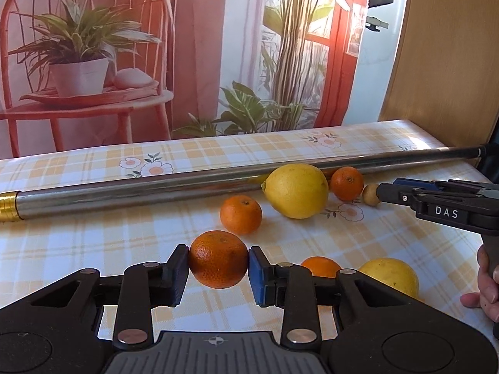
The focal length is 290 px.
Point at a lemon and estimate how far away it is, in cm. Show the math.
Position in the image: (295, 189)
Opposite edges: (270, 204), (325, 176)
Size in the image = √((325 − 270)² + (204 − 176)²) = 62 px
Physical size ≈ 5.8 cm
Depth = focal length × physical size ÷ size in the image = 290 × 5.8 ÷ 62 = 27.1 cm
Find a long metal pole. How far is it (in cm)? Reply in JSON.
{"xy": [18, 205], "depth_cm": 23.8}
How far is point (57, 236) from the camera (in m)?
0.240
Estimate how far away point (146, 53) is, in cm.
58.1
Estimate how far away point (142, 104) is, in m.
0.650
